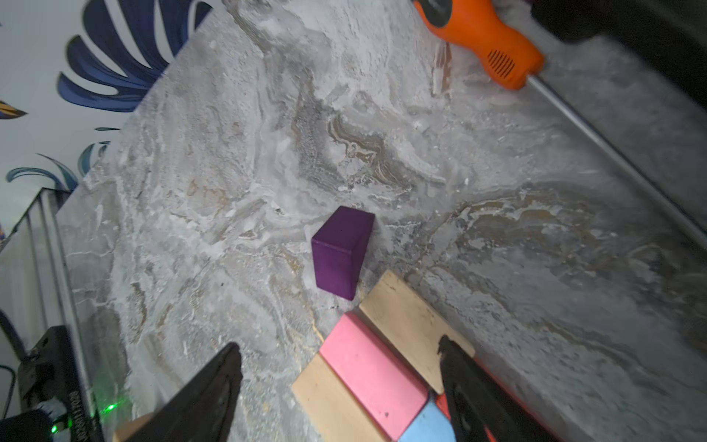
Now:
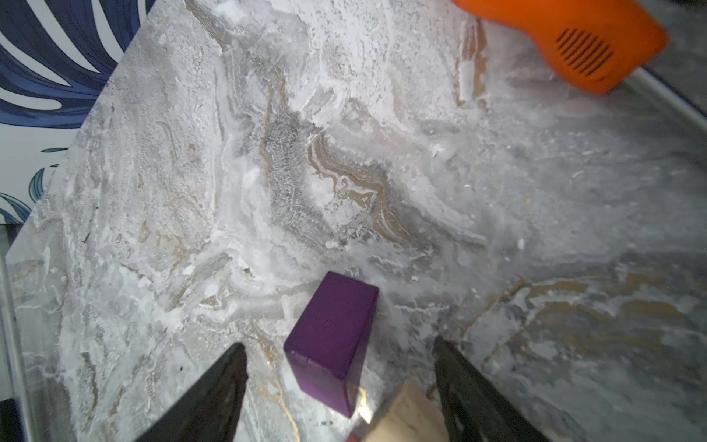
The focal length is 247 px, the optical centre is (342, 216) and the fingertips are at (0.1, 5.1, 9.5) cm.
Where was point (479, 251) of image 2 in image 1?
[441, 187]
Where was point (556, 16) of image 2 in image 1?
[486, 42]
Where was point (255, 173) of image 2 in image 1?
[287, 142]
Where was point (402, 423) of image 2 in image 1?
[387, 286]
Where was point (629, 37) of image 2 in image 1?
[521, 55]
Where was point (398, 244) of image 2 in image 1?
[389, 186]
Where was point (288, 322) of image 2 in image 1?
[308, 243]
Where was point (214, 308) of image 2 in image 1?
[250, 238]
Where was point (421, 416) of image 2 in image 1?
[398, 281]
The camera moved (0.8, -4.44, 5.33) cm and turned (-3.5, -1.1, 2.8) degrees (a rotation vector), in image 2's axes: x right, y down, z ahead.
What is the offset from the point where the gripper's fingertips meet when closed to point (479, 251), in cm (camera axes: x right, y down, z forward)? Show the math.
Same point in image 1: (441, 187)
Lens distortion: small
Corrected for the turn = (441, 187) rotated by (3.5, 1.1, -2.8) degrees = (446, 166)
Shift in y = 166 - 251 = -85 px
Pixels from centre = 166 - 216 = -50 px
Depth = (focal length · move down - pixels from centre · move ahead) / shift = (247 · (-4.44) - (-50) · 5.33) / (-85) = (-1096.68 - (-266.5)) / (-85) = -830.18 / (-85) = 9.8 cm
Right of the camera = (x - centre x) · depth / focal length = (479 - 342) · 9.8 / 247 = 5.4 cm
Down from the camera = (y - centre y) · depth / focal length = (251 - 216) · 9.8 / 247 = 1.4 cm
From the fingertips = (right, down, depth) - fingertips = (5.4, 1.4, 9.8) - (0.1, 5.1, 9.5) = (5.3, -3.7, 0.3) cm
Is that point where the fingertips would close? no
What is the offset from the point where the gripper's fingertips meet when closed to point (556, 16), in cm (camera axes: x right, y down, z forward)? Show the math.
Same point in image 1: (486, 42)
Lens distortion: small
Corrected for the turn = (486, 42) rotated by (3.5, 1.1, -2.8) degrees = (490, 9)
Shift in x = 490 - 556 = -66 px
Pixels from centre = 490 - 342 = 148 px
Depth = (focal length · move right - pixels from centre · move ahead) / shift = (247 · 0.8 - 148 · 5.33) / (-66) = (197.6 - 788.84) / (-66) = -591.24 / (-66) = 9.0 cm
Right of the camera ≈ 7.8 cm
Down from the camera ≈ -6.8 cm
From the fingertips = (right, down, depth) - fingertips = (7.8, -6.8, 9.0) - (0.1, 5.1, 9.5) = (7.7, -11.9, -0.5) cm
Is that point where the fingertips would close? no
